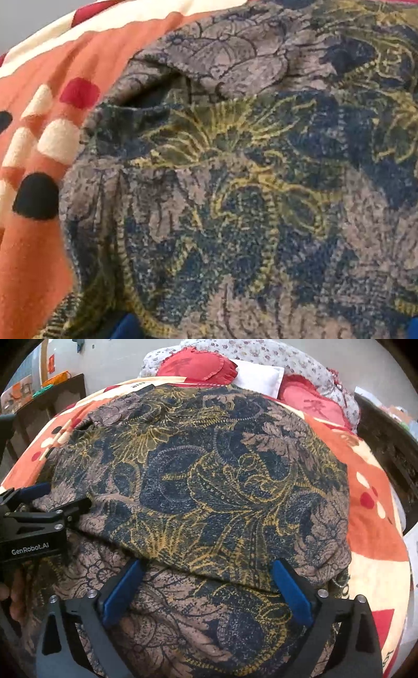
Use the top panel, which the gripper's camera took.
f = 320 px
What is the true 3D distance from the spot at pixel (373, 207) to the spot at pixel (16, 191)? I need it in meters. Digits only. 0.17
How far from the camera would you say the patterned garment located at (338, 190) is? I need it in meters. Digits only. 0.12
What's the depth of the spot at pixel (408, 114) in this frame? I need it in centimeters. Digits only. 13
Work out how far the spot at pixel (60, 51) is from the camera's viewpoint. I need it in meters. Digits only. 0.25
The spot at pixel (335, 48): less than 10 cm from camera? no
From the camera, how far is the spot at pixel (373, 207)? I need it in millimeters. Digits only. 108
